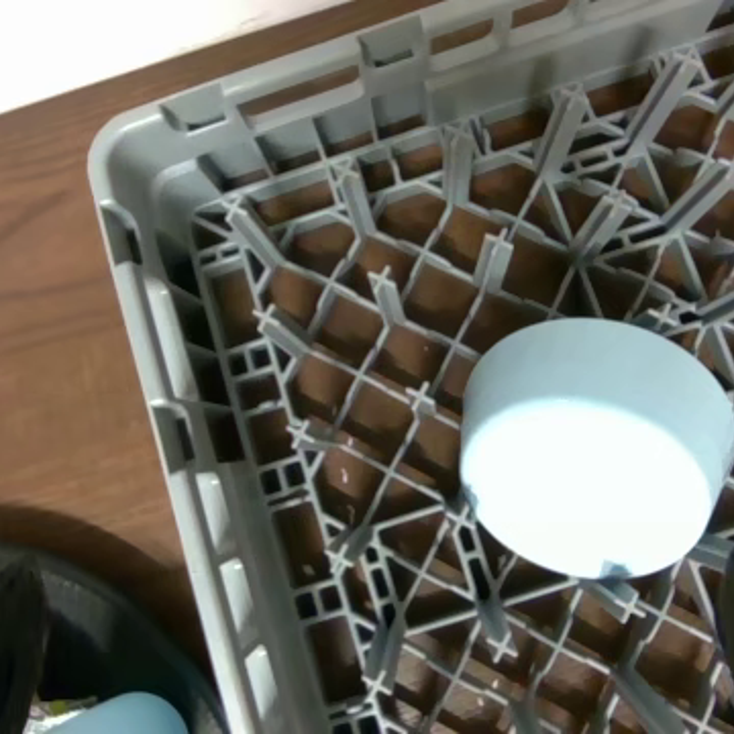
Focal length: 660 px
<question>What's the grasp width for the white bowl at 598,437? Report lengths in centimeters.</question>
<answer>10</answer>
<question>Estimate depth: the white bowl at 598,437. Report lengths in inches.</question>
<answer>10</answer>
